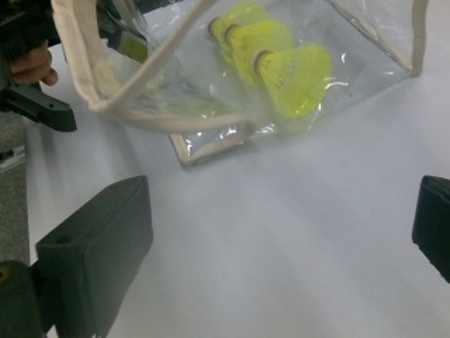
Between saying the yellow shuttlecock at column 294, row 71 is on the photo's right and saying it is on the photo's left, which is the mistake, the first or the second?
Answer: the second
Would nudging the camera leftward bring the yellow shuttlecock closer to the middle of the view?
Answer: no
